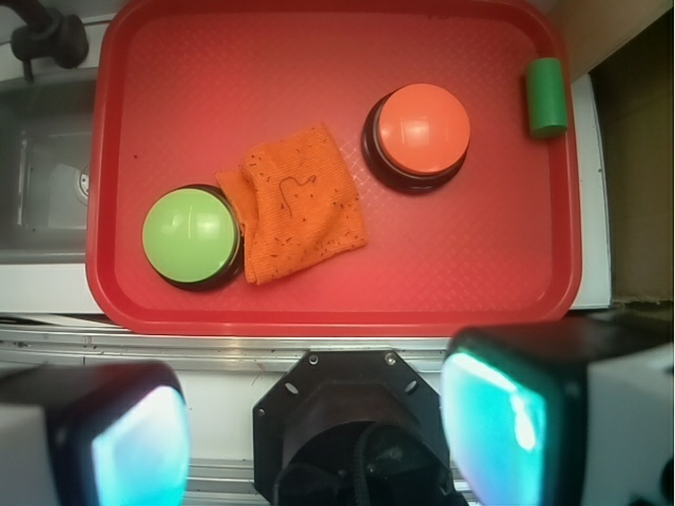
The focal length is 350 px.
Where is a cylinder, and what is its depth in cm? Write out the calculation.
Location: (547, 97)
Opposite edges: (542, 58), (549, 136)
Span in pixels = √((549 − 542)² + (136 − 58)²) = 78 px
True span ≈ 6.6 cm
Depth = focal length × true span / span in pixels = 350 × 6.6 / 78 = 29.6 cm
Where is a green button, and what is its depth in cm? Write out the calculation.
Location: (191, 235)
Opposite edges: (175, 190), (205, 280)
Span in pixels = √((205 − 175)² + (280 − 190)²) = 95 px
True span ≈ 7.0 cm
Depth = focal length × true span / span in pixels = 350 × 7.0 / 95 = 25.8 cm
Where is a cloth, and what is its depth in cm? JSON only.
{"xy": [301, 206], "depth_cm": 26.1}
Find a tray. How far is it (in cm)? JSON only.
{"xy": [475, 274], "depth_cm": 29.2}
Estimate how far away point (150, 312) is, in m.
0.280
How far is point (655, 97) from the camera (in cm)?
24.8
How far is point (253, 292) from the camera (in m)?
0.284
